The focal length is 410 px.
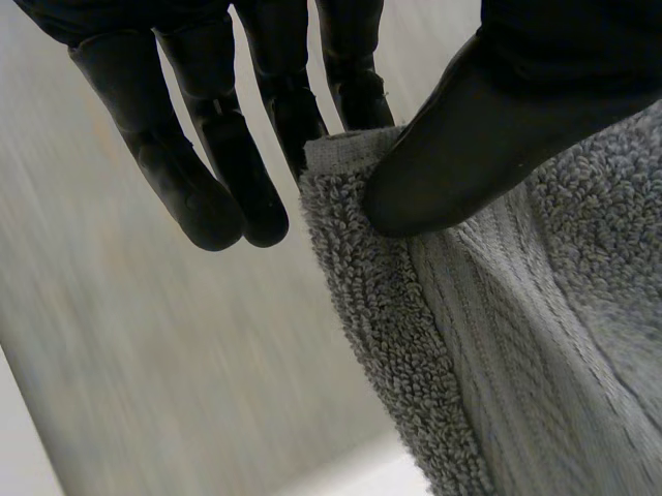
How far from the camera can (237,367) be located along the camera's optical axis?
0.59 meters

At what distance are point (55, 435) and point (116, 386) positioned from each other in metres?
0.10

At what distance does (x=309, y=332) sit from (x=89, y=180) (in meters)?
0.38

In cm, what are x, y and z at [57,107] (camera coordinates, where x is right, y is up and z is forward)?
(-39.2, 20.5, 57.3)

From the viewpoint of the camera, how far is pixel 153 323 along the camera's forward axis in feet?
1.88

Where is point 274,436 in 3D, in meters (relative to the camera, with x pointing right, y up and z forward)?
(-0.084, -0.270, 0.588)

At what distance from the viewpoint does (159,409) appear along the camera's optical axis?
22.30 inches

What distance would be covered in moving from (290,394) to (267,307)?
0.13 metres

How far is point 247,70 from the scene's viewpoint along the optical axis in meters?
0.63

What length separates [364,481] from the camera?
531mm

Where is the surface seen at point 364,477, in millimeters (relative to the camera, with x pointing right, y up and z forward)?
(43, -302, 536)

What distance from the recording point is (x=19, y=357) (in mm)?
544

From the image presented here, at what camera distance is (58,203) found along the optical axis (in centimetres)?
56.5

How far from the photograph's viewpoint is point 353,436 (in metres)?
0.60

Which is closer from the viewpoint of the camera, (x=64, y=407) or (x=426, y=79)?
(x=64, y=407)

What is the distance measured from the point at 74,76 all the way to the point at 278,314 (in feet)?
1.48

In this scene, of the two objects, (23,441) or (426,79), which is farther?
(426,79)

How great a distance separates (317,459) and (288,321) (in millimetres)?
207

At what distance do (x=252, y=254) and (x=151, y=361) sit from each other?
0.675ft

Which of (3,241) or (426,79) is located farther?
(426,79)

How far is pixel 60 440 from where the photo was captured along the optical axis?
1.790ft
